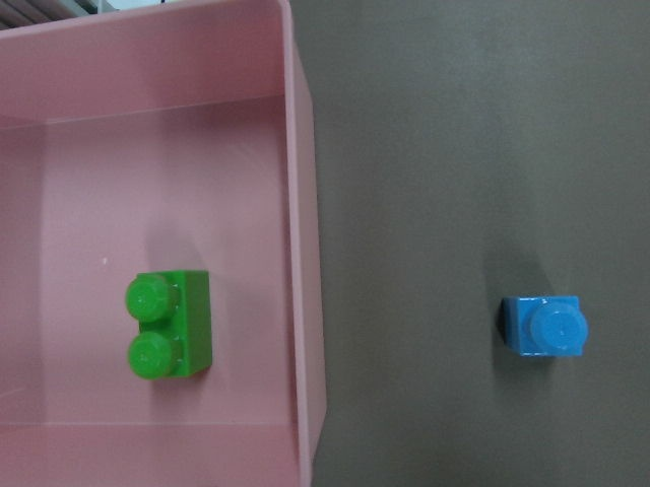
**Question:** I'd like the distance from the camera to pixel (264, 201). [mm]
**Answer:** ~319 mm

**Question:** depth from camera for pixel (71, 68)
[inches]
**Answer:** ~11.0 in

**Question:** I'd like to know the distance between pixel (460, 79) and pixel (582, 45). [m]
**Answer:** ~0.077 m

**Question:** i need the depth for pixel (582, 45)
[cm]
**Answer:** ~29.5 cm

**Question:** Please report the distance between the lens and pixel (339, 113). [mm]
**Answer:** ~316 mm

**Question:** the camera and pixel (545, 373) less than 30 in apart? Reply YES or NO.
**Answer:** YES

